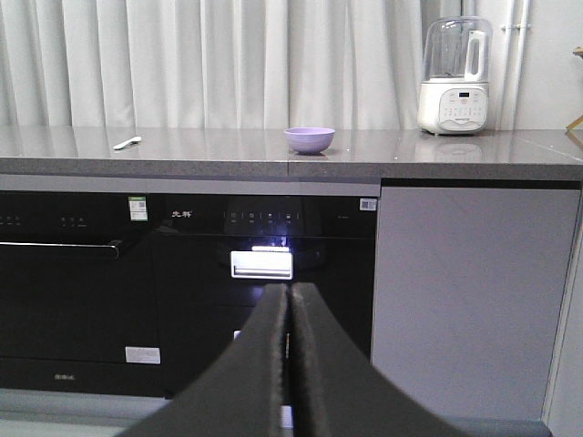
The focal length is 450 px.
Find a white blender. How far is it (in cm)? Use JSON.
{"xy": [454, 86], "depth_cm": 136.5}
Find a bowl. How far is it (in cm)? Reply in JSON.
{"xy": [306, 140], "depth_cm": 111.0}
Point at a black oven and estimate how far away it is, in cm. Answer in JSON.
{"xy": [128, 290], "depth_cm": 123.2}
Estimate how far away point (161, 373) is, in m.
1.304
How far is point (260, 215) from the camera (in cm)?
110.6
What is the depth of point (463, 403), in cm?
123.4
